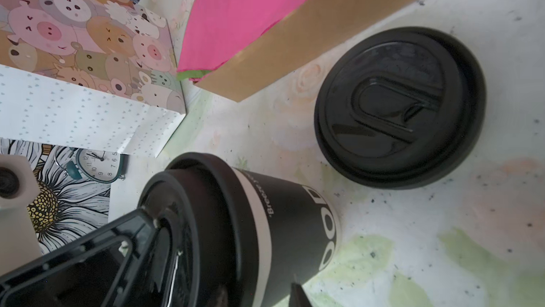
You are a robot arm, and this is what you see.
> To push the black lid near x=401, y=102 off the farther of the photo's left and right edges, which side of it do I poke, right or left?
Right.
> To find the black lid in a copy of this photo flipped top-to-bottom, should you look on the left or right?
Right.
